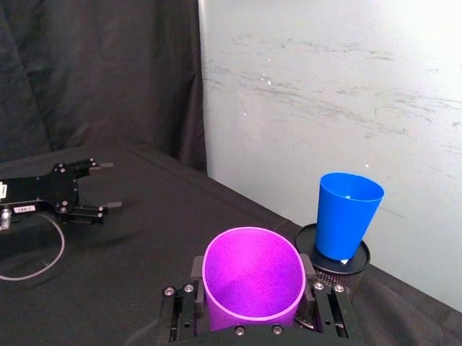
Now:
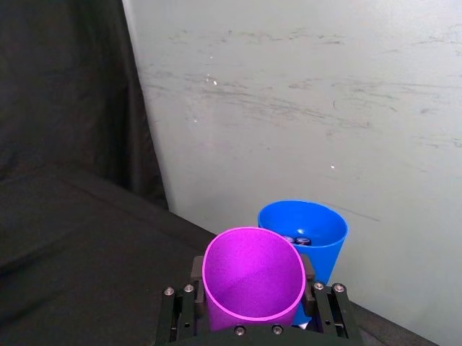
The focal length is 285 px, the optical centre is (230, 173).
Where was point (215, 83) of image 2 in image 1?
[269, 82]
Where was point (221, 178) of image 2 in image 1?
[261, 167]
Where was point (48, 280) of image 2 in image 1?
[135, 221]
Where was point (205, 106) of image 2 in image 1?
[256, 102]
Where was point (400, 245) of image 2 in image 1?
[420, 240]
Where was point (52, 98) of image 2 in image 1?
[129, 81]
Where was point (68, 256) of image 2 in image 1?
[147, 207]
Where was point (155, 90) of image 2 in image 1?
[211, 83]
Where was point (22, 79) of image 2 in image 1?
[110, 63]
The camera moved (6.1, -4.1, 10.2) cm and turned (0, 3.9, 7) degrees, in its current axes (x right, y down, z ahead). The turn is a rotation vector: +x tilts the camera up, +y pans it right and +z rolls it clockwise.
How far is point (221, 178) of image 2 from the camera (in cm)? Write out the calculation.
Same point in image 1: (261, 167)
Lens distortion: small
Corrected for the turn = (261, 167) rotated by (0, -3.9, -7) degrees = (241, 164)
Disparity in x = 241 - 221 = 20 px
Pixels from centre = 241 - 230 = 11 px
Depth = (focal length * move right - pixels from centre * move ahead) / disparity = (285 * 6.1 - 11 * 10.2) / 20 = (1738.5 - 112.2) / 20 = 1626.3 / 20 = 81.3 cm
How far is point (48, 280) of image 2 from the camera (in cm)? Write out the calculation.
Same point in image 1: (135, 221)
Lens distortion: small
Corrected for the turn = (135, 221) rotated by (0, -3.9, -7) degrees = (120, 235)
Disparity in x = 120 - 48 = 72 px
Pixels from centre = 120 - 230 = -110 px
Depth = (focal length * move right - pixels from centre * move ahead) / disparity = (285 * 6.1 - (-110) * 10.2) / 72 = (1738.5 - (-1122)) / 72 = 2860.5 / 72 = 39.7 cm
